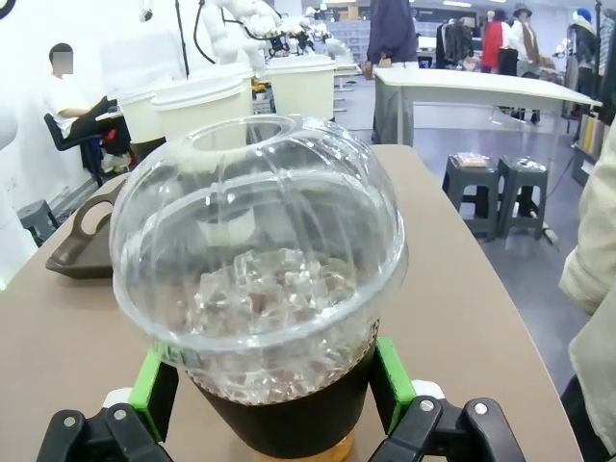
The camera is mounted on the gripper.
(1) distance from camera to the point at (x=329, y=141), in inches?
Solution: 3.6 in.
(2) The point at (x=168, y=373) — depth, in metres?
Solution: 0.112 m.
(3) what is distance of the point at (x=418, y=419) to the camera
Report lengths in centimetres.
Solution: 8.0 cm.
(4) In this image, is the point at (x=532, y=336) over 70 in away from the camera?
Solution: No.
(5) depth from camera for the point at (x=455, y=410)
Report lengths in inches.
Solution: 3.4 in.
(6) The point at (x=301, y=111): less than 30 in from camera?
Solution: Yes.
